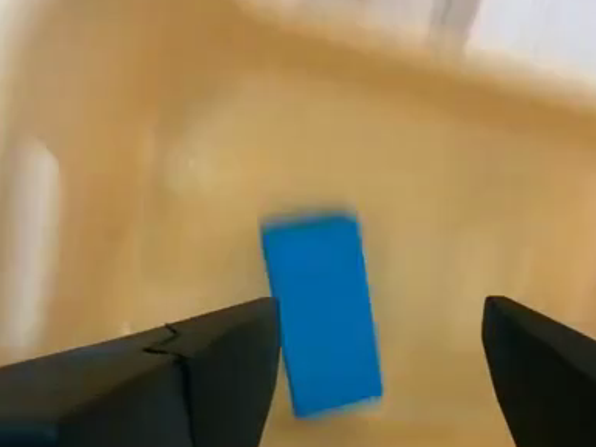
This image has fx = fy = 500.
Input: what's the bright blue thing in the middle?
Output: it looks like a plain rectangular block.
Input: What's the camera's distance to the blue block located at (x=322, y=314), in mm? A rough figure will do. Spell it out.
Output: One hundred sixty-two millimetres
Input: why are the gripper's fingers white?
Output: they aren't white, the gripper's fingers are black.
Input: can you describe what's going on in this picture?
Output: a gripper with two dark fingers is over a light brown, wood-coloured surface, with a blue rectangular block lying between them. the picture is quite blurry, and there's something pale past the edge of the surface at the top.
